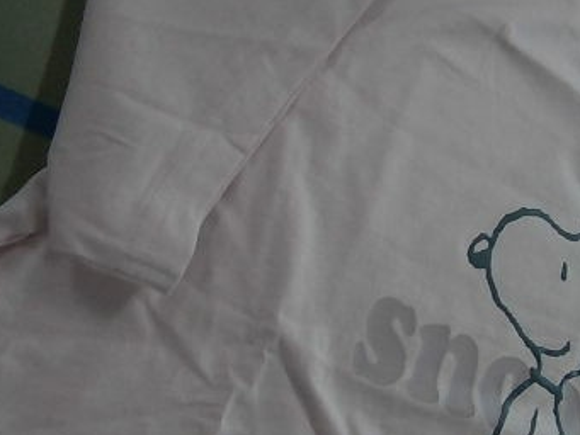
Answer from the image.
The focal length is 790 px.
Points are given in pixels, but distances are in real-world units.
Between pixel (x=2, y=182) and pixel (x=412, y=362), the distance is 6.8 inches.
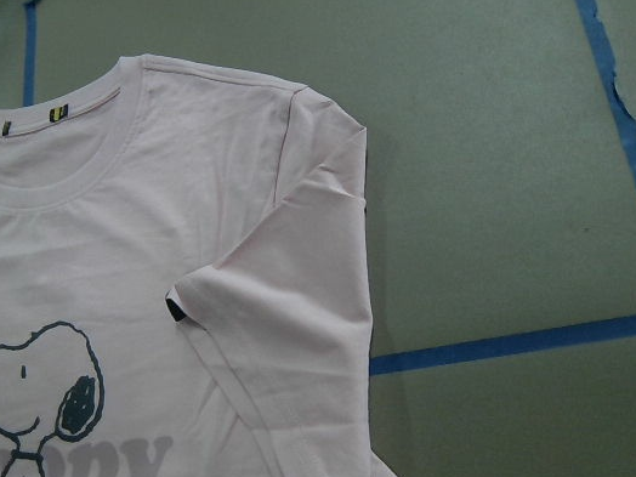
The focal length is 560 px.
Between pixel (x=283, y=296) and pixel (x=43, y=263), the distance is 7.4 inches.
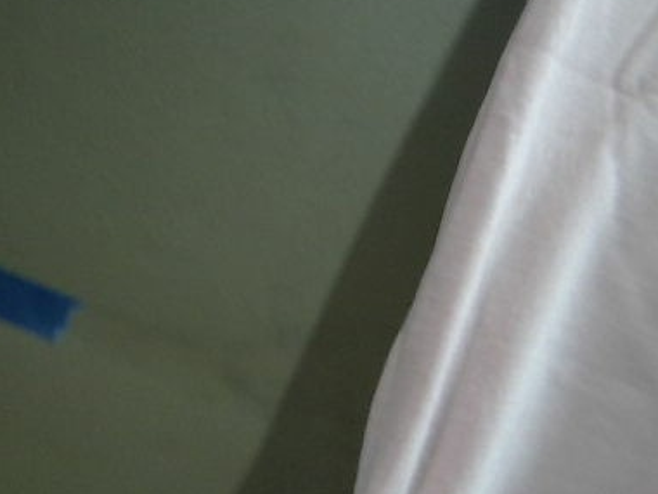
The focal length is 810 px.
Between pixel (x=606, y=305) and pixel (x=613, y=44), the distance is 2.4 inches.
